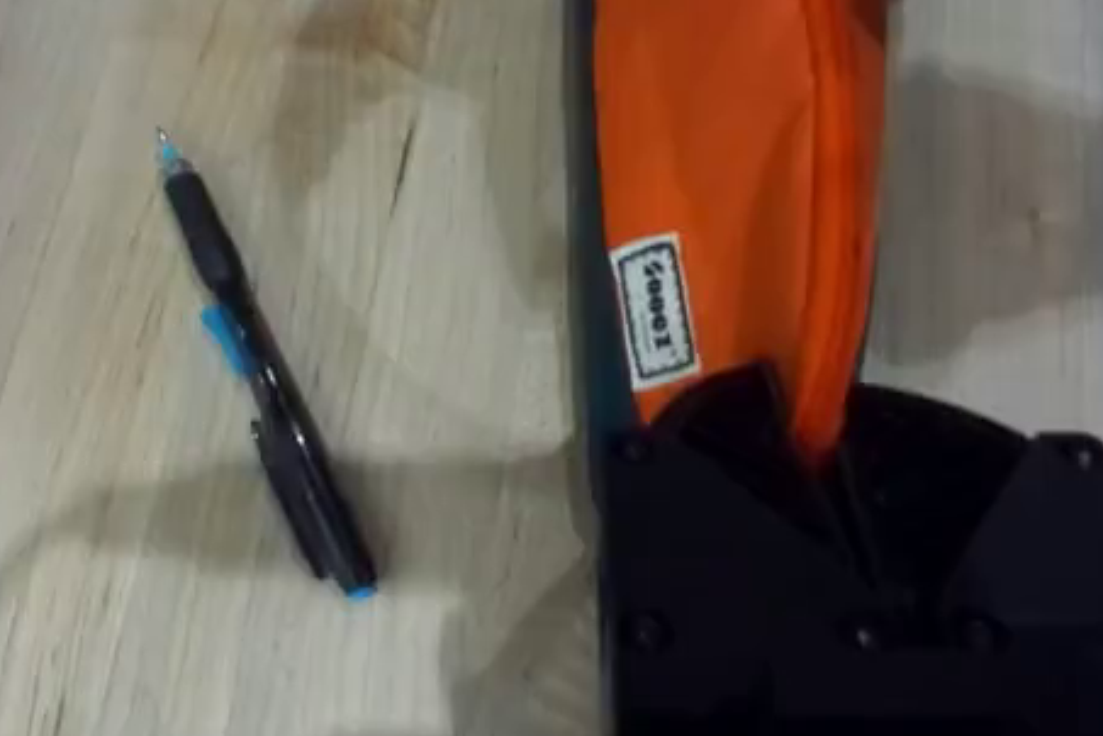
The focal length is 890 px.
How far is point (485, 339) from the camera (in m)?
0.26
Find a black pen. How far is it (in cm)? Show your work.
Location: (290, 447)
Endpoints: (160, 129), (351, 596)
Span in the image = √((351 − 160)² + (596 − 129)²) = 505 px
Real span ≈ 14.7 cm
Depth = focal length × real span / span in the image = 890 × 14.7 / 505 = 25.9 cm
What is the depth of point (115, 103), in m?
0.26
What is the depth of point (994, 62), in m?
0.32
